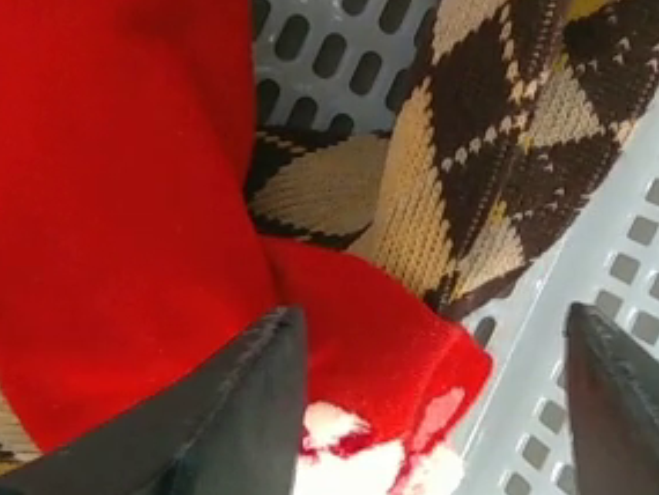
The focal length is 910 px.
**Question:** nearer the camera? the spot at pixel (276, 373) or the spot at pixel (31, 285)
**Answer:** The spot at pixel (276, 373).

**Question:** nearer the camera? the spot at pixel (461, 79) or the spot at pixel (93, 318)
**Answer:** The spot at pixel (461, 79).

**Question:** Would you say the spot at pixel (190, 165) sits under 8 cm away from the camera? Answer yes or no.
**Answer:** No.

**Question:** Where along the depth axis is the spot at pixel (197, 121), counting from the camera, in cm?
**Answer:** 17.8 cm.

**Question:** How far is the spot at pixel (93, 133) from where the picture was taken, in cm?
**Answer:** 17.5 cm.

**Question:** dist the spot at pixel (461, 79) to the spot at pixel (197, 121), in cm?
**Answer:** 5.6 cm.

